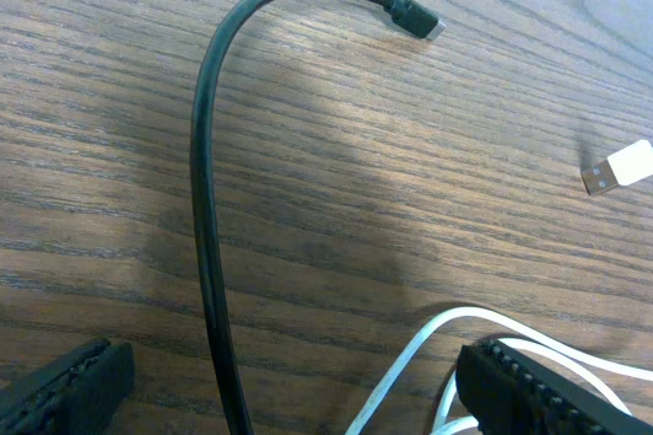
As far as I can tell, the black plug at (410, 22) is 173 millimeters from the camera.
As far as I can tell, the white USB plug at (631, 165) is 171 millimeters from the camera.
Aiming the end effector at the black plug at (410, 22) requires, in the camera image, a move up.
Seen from the wrist camera, the black plug at (410, 22) is offset from the fingertips by 50 millimeters to the right.
Centering the claw on the white USB plug at (631, 165) means moving it 146 millimeters to the right and 19 millimeters up.
